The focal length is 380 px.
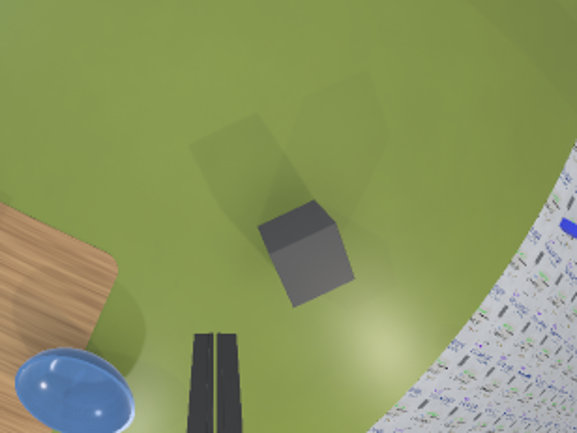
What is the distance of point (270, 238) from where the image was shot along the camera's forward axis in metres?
0.215

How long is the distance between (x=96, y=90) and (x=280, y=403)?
0.917 feet

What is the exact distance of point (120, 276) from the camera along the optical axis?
22.6cm

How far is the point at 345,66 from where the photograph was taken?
21.3cm

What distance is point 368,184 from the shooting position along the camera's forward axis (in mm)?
244

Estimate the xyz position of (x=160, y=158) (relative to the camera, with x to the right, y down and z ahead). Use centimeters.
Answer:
(-7.3, -3.4, 20.7)

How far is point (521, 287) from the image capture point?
1381 mm

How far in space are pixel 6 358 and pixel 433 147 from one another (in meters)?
0.359

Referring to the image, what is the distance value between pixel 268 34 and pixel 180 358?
0.750 feet

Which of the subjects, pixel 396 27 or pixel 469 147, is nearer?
pixel 396 27

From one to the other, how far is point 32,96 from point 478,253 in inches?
13.41

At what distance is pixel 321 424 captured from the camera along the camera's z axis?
0.326 metres

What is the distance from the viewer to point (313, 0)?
0.641ft

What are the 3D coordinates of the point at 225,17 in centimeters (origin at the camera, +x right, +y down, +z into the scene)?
(-3.1, -10.9, 18.8)

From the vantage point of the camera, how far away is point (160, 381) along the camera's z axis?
265mm
